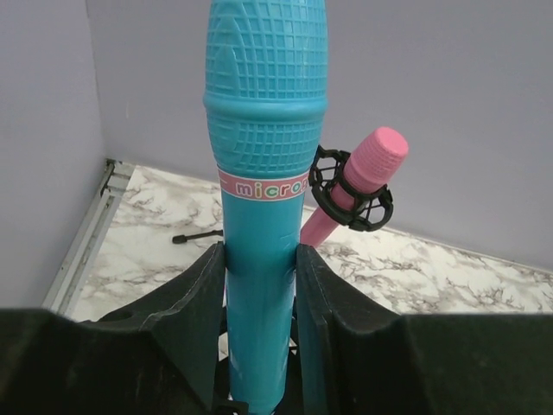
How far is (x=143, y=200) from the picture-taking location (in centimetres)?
56.5

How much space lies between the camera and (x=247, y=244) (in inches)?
5.47

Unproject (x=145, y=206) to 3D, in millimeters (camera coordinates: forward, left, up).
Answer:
(560, 221, 9)

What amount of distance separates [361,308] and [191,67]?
452 mm

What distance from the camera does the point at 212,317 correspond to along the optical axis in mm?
113

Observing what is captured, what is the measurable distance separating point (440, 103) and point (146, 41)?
0.40 m

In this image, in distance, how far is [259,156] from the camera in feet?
0.39

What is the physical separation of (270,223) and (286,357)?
8.7cm

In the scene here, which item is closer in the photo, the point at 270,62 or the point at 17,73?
the point at 270,62

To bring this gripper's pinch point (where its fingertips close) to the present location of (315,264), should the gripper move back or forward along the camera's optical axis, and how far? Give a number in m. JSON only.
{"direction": "back", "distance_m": 0.032}

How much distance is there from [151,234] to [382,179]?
376 millimetres

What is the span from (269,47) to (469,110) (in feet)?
1.55

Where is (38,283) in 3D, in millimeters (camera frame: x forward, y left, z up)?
(435, 312, -93)

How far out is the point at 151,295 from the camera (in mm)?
90

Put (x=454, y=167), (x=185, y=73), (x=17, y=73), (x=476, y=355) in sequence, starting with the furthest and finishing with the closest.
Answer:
(x=454, y=167) → (x=185, y=73) → (x=17, y=73) → (x=476, y=355)

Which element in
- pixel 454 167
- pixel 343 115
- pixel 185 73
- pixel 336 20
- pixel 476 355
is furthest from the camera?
pixel 454 167

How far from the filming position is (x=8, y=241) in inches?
13.54

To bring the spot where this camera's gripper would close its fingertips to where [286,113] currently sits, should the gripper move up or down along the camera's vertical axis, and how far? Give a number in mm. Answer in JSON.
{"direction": "up", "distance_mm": 51}

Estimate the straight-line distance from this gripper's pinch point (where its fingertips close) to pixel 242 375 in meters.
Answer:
0.07

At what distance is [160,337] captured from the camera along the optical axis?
0.209 ft

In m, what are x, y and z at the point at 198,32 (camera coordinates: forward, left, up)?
(0.412, 0.099, 0.220)

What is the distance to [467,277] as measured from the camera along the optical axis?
2.345 feet

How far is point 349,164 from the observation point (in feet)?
1.09

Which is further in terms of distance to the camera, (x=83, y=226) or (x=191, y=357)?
(x=83, y=226)

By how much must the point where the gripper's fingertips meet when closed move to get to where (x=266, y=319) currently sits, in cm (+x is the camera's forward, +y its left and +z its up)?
(0.9, -0.1, -3.2)

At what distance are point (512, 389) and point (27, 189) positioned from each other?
44.1cm
